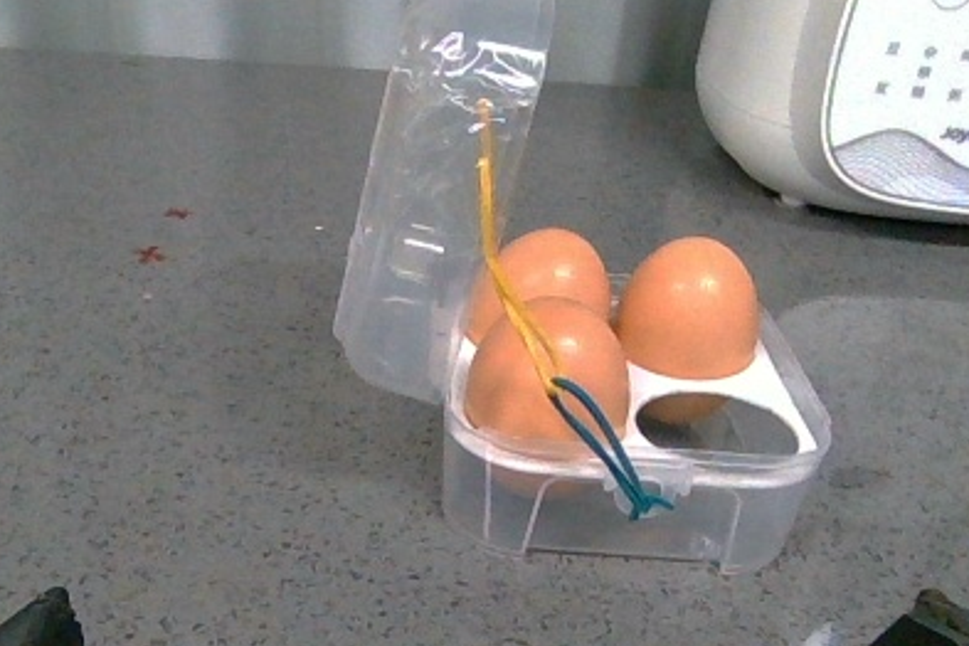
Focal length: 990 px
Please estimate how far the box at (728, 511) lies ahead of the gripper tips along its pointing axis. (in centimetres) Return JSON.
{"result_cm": 11.9}
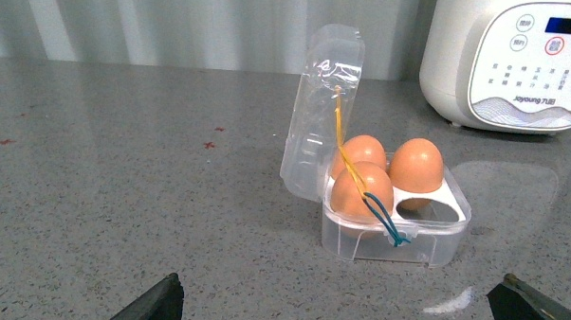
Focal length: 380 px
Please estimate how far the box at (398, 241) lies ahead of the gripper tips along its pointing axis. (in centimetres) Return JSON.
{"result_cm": 11.0}
